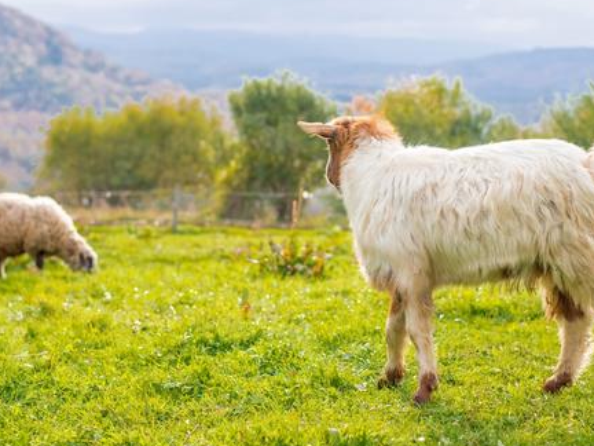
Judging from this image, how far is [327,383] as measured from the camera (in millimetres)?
7195

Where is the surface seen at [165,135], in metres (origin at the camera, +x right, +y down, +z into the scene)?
(-11.47, -7.66, 67.86)

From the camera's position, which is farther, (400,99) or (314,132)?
(400,99)

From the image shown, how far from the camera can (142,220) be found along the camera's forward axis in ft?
102

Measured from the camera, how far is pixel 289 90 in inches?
2062

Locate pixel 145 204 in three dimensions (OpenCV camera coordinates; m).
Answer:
(-7.10, -0.87, 36.31)

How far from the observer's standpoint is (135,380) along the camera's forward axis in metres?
7.35

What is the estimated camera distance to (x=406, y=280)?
6.73 m

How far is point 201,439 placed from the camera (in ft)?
19.9

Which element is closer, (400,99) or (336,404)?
(336,404)

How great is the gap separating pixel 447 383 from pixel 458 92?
54205 mm

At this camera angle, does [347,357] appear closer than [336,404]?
No

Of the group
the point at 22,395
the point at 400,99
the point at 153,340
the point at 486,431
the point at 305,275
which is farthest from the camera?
the point at 400,99

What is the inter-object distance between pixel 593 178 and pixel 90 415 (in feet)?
15.6

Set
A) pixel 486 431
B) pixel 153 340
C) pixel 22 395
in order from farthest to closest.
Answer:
1. pixel 153 340
2. pixel 22 395
3. pixel 486 431

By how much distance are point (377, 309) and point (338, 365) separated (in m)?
2.24

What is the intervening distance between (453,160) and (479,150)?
0.25 meters

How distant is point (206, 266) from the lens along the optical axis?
48.0 feet

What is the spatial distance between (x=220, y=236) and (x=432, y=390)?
17.4m

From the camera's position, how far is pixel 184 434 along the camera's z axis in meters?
6.26

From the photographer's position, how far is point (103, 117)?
226ft

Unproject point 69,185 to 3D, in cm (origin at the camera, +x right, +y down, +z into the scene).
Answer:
(-1934, -322, 6647)

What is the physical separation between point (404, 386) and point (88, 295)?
19.9 ft
